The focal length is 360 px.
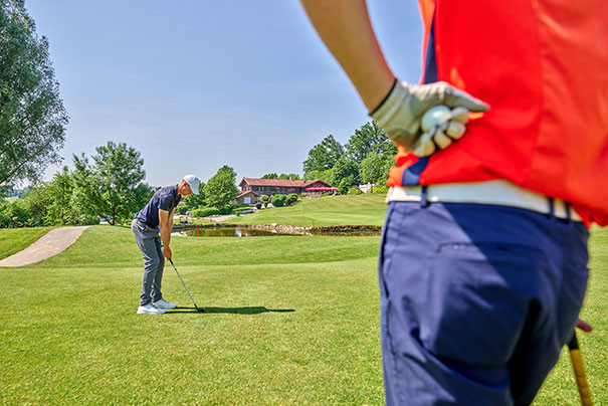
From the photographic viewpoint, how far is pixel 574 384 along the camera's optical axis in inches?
101

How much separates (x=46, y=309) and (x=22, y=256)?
1384cm

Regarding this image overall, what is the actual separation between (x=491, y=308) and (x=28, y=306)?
6.23 metres

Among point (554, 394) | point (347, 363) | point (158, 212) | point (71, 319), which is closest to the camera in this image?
point (554, 394)

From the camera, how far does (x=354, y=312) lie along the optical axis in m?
4.55

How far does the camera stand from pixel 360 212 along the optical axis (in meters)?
43.2

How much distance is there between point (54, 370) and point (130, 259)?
14.1 metres

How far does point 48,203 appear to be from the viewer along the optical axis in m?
52.3

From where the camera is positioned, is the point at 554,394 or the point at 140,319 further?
the point at 140,319

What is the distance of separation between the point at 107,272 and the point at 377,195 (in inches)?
2180

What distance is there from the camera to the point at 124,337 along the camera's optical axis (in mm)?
3725

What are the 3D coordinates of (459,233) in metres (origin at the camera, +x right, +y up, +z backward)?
(0.35, -0.07, -0.82)

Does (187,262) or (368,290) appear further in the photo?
(187,262)

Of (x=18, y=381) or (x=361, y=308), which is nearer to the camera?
(x=18, y=381)

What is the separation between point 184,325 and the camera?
421 centimetres

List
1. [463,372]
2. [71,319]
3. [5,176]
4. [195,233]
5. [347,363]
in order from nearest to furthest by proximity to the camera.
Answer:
1. [463,372]
2. [347,363]
3. [71,319]
4. [5,176]
5. [195,233]

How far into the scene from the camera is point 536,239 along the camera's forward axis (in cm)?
79

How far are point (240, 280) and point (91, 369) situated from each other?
14.4 feet

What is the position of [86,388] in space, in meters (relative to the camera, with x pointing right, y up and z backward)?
(-1.56, -1.33, -2.61)

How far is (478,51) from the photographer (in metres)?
0.86

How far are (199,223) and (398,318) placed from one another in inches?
1968

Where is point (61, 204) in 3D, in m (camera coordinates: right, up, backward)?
(-30.33, -0.19, -45.44)

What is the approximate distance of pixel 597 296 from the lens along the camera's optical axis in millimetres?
4953
